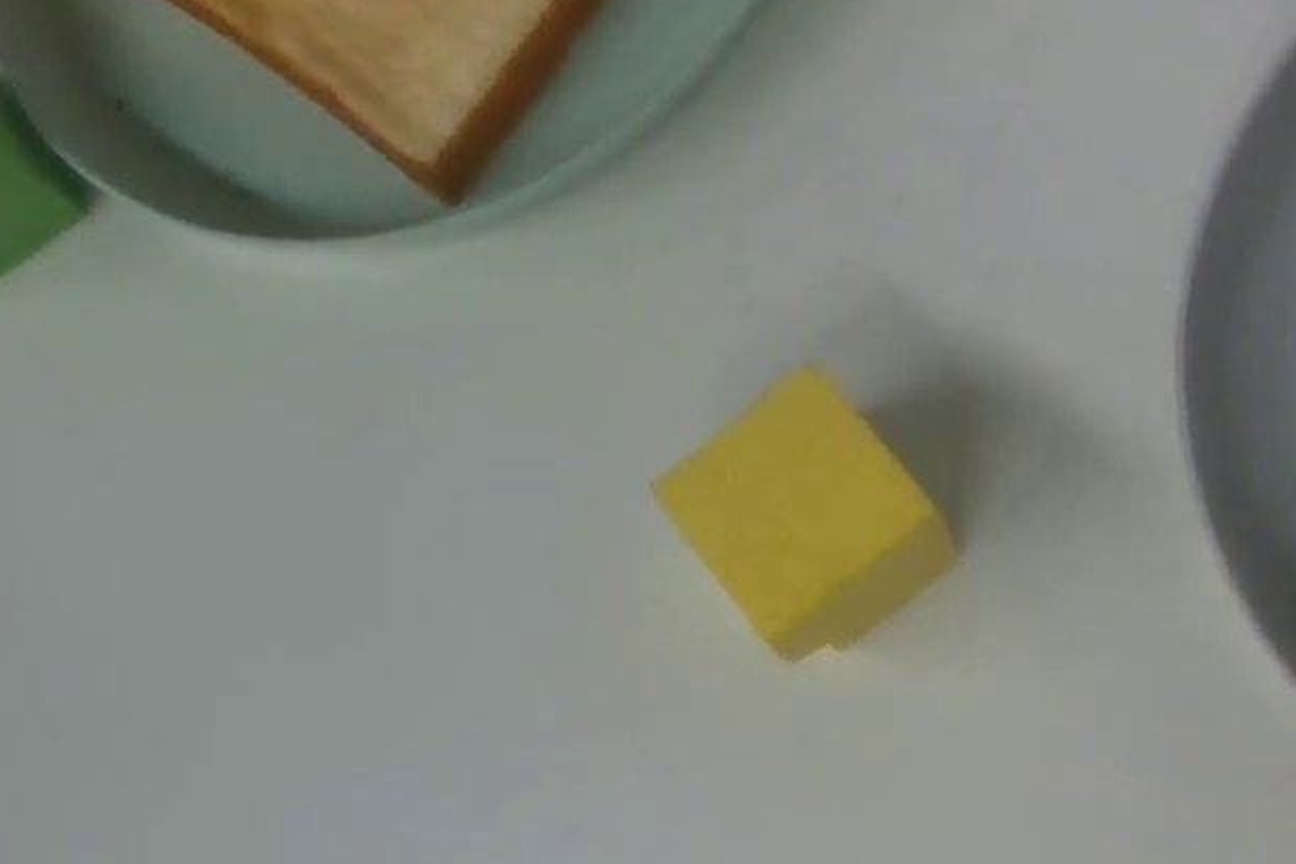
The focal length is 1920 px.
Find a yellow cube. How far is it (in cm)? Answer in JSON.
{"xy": [801, 511], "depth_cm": 31.0}
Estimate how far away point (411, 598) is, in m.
0.37
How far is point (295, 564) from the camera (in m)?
0.38
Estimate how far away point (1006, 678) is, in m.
0.33
